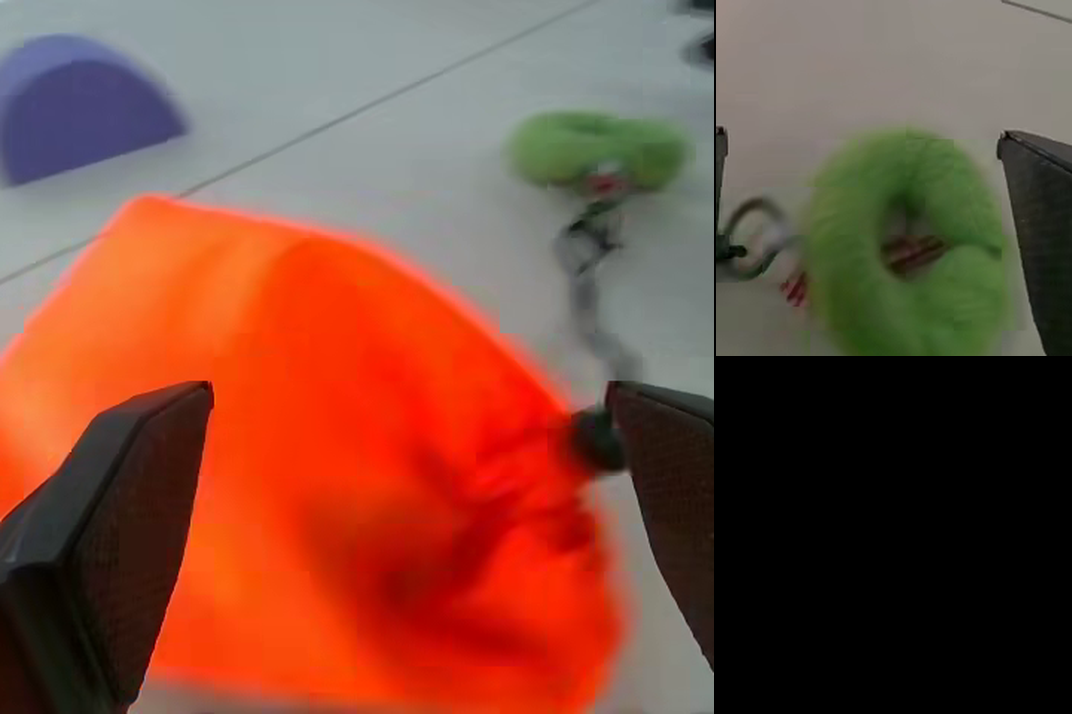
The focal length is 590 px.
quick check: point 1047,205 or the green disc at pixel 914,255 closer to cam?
point 1047,205
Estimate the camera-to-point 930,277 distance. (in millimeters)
147
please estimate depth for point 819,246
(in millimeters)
142
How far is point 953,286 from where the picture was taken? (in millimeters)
143
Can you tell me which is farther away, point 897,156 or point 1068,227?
point 897,156
